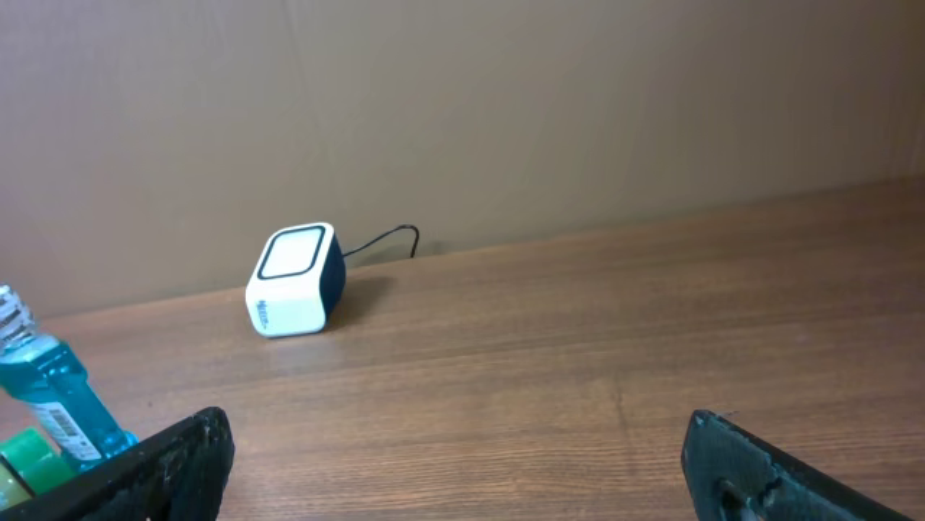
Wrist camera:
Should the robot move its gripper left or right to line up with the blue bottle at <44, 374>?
Left.
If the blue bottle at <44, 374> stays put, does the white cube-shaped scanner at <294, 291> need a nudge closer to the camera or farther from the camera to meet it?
Closer.
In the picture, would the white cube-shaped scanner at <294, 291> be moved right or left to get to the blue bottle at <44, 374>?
Left.
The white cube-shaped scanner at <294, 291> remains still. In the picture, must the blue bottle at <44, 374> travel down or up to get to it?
Up.
